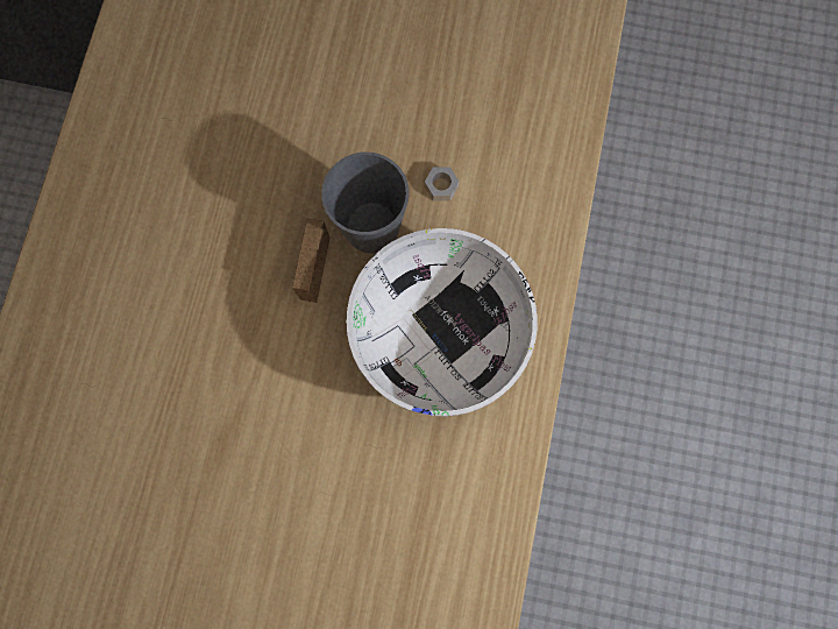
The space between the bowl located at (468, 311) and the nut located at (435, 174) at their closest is 0.073 m.
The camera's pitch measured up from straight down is 12°.
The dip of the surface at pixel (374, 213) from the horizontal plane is 0°.
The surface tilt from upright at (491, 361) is 44°.
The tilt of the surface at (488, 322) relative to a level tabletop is 40°.
